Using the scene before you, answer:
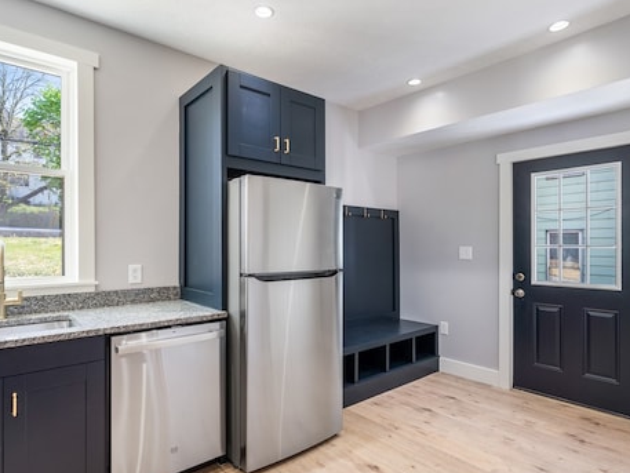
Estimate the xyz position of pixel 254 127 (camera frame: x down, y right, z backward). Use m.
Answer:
(-0.70, -0.39, -2.42)

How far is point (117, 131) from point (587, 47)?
3.13 meters

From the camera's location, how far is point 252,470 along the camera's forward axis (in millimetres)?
2105

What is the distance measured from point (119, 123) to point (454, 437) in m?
3.13

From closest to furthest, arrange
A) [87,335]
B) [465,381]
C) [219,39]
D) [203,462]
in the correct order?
[87,335] < [203,462] < [219,39] < [465,381]

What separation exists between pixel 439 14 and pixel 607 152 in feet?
5.89

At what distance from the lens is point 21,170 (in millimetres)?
2177

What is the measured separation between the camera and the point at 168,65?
2.73 meters

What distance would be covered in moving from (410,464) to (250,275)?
1507mm

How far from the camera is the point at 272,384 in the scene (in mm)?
2197

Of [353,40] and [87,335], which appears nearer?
[87,335]

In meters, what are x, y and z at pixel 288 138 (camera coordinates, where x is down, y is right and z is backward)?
(-0.67, -0.19, -2.62)

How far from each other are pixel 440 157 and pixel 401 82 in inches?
41.7

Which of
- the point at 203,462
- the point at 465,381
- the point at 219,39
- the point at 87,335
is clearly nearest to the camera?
the point at 87,335

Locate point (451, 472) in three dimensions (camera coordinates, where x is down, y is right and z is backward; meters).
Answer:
(1.38, 0.80, -2.17)

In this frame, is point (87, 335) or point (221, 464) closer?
point (87, 335)

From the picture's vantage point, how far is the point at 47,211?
2272mm

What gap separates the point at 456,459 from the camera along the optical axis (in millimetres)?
2297

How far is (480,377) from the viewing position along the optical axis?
3653mm

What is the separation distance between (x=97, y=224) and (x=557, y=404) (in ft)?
12.5

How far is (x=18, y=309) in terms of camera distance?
2.04 meters

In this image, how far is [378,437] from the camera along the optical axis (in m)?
2.57
